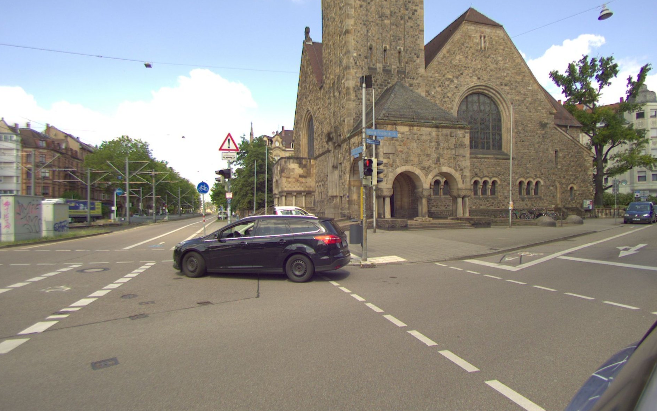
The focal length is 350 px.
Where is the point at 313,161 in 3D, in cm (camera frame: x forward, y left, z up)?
(3698, 157, 452)

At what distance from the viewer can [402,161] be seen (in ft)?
73.5

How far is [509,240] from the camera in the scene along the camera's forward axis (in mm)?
15124

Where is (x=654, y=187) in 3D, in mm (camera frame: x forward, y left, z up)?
(59911, -55650, 3001)

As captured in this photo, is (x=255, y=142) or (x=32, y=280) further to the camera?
(x=255, y=142)

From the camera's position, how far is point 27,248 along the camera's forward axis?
13987 millimetres

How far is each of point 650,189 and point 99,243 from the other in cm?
6889

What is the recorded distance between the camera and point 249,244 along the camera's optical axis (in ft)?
25.8

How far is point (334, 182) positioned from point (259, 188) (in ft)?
75.9

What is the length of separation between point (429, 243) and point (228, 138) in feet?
29.9

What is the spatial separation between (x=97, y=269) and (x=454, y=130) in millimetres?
21483

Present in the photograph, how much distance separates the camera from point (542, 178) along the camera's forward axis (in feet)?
114

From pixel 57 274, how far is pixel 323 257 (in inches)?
261

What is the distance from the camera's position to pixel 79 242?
56.6 feet

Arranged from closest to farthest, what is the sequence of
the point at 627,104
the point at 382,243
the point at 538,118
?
the point at 382,243
the point at 538,118
the point at 627,104

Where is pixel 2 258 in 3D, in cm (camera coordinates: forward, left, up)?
(1129, 1071, -166)

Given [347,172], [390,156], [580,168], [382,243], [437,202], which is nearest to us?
[382,243]

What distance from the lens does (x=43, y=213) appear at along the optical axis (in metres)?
18.0

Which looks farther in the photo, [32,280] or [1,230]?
[1,230]

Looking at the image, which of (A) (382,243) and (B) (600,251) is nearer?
(B) (600,251)

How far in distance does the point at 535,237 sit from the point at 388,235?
674cm

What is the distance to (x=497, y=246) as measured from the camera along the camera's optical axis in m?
13.2

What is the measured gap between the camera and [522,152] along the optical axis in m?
34.1
